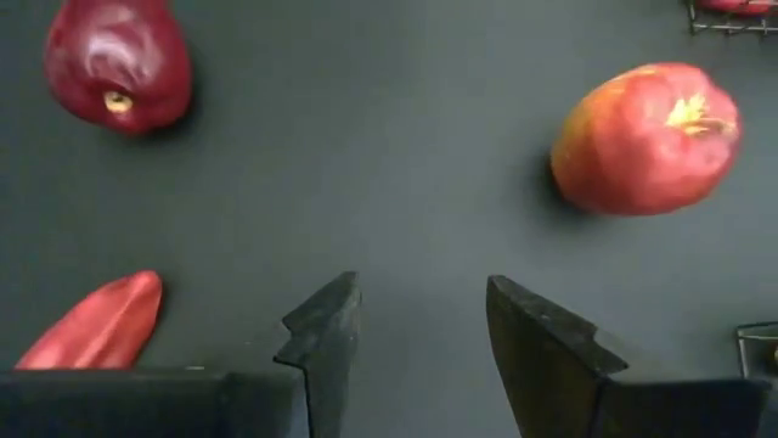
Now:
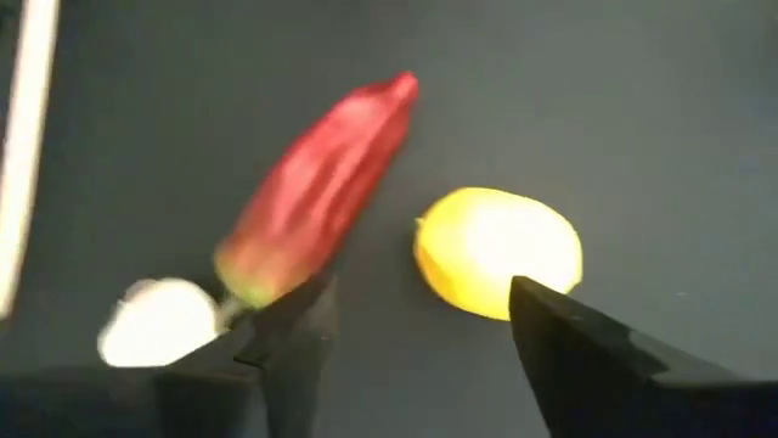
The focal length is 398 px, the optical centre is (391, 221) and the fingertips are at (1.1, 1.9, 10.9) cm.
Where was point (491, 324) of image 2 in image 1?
out of view
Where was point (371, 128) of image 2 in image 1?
[110, 320]
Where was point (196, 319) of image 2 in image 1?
out of view
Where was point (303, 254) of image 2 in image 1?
out of view
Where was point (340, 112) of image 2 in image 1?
[83, 309]
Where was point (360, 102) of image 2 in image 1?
[101, 300]
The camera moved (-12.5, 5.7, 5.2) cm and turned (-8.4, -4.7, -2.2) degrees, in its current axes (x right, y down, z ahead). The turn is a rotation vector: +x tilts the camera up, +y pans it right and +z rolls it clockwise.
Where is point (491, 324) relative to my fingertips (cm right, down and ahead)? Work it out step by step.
In image 1: out of view, so can't triangulate
Depth by eye ≈ 19.7 cm
Right of the camera = (x - centre x) × depth / focal length = (491 - 391) × 19.7 / 398 = 4.9 cm
Down from the camera = (y - centre y) × depth / focal length = (324 - 221) × 19.7 / 398 = 5.1 cm
Offset = (right, down, depth) - fingertips = (4.9, 5.1, 19.7) - (1.1, 1.9, 10.9) = (3.8, 3.2, 8.8) cm
Would the fingertips close on that exact spot? no
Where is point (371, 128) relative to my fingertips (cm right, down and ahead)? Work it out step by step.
In image 1: (110, 320)
Lens distortion: small
Without the rotation = (110, 320) rotated by (8.4, 4.7, 2.2) degrees = (160, 247)
Shift in x = 160 - 371 = -211 px
Pixels from centre = 160 - 391 = -231 px
Depth = (focal length × move right - pixels from centre × move ahead) / shift = (398 × (-12.5) - (-231) × 5.2) / (-211) = (-4975 - (-1201.2)) / (-211) = -3773.8 / (-211) = 17.9 cm
Right of the camera = (x - centre x) × depth / focal length = (371 - 391) × 17.9 / 398 = -0.9 cm
Down from the camera = (y - centre y) × depth / focal length = (128 - 221) × 17.9 / 398 = -4.2 cm
Offset = (right, down, depth) - fingertips = (-0.9, -4.2, 17.9) - (1.1, 1.9, 10.9) = (-2.0, -6.1, 7.0) cm
Would the fingertips close on that exact spot? no
